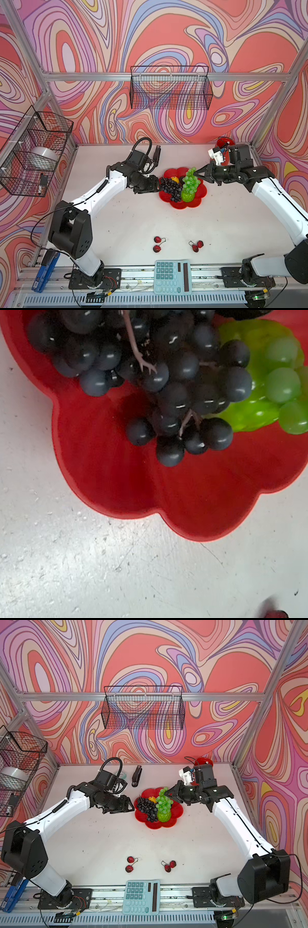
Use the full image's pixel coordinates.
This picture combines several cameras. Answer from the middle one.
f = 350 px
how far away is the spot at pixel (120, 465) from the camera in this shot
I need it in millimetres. Approximately 216 mm.
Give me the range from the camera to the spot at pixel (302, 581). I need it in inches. Approximately 15.4 in.
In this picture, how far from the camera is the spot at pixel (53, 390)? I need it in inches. Approximately 6.4 in.
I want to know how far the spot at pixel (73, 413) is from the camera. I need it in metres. Approximately 0.187 m.
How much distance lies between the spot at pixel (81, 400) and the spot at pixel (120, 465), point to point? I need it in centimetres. Approximately 4.4 cm.
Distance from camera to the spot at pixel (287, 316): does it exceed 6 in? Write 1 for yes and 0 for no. 1
